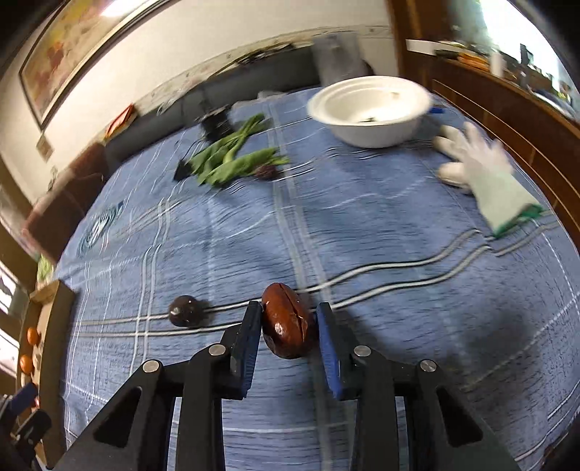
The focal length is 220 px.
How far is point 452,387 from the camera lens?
0.162ft

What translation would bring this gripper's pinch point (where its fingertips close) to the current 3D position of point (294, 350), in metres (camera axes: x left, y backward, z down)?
(-0.003, 0.027, 0.013)

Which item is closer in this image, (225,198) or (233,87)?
(225,198)

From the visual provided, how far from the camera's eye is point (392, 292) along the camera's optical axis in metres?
0.119

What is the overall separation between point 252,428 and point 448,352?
0.387 feet

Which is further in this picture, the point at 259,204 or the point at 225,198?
the point at 225,198

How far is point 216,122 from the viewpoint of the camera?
34.4 cm

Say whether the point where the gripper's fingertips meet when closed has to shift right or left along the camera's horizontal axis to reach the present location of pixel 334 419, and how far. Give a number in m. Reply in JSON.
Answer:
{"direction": "right", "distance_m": 0.024}

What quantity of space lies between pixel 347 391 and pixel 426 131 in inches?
11.98

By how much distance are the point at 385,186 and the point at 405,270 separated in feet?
0.290

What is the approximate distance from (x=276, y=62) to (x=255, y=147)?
0.982 meters

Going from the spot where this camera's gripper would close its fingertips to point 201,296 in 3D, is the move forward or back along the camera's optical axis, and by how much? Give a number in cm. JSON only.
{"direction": "forward", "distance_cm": 3.5}

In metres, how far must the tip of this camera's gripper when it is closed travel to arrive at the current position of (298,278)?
0.029

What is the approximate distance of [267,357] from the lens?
0.124m

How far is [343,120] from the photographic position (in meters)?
0.244

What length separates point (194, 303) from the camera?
0.500ft

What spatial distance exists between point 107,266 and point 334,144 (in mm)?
335

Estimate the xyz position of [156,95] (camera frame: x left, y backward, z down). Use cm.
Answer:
(89.0, -105.2, -106.1)

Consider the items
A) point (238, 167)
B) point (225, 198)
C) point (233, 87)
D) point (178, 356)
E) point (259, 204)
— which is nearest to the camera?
point (178, 356)

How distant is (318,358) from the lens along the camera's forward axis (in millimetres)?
117

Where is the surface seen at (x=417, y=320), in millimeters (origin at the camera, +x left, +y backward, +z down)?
(-74, -106, 40)

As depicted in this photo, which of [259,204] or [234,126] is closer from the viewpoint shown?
[259,204]

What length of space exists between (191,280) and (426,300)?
17.6 centimetres

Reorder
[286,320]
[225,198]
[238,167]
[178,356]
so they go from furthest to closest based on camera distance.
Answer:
[238,167] → [225,198] → [178,356] → [286,320]

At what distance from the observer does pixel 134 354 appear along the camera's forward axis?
0.145 metres

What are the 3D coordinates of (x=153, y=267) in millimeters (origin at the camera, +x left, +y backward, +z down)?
(135, -197, 18)

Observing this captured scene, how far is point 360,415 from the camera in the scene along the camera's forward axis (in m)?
0.048
